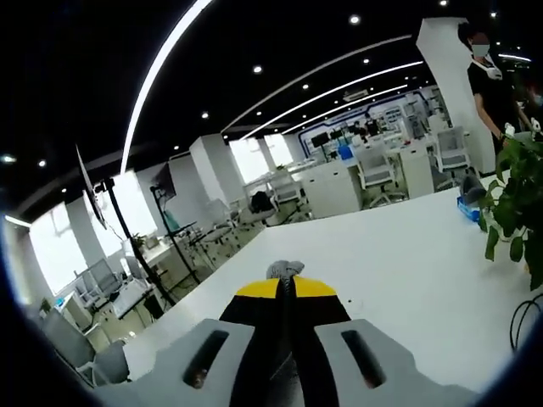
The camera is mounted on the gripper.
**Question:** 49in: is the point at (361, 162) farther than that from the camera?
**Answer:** Yes

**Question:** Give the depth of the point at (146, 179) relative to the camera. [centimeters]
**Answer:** Approx. 381.0cm

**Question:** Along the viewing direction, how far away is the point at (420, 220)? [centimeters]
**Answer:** Approx. 54.5cm

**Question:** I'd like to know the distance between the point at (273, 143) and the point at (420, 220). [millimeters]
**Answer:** Approx. 4989mm

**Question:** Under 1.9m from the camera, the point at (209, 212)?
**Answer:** No

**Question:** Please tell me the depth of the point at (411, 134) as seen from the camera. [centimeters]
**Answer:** Approx. 235.4cm

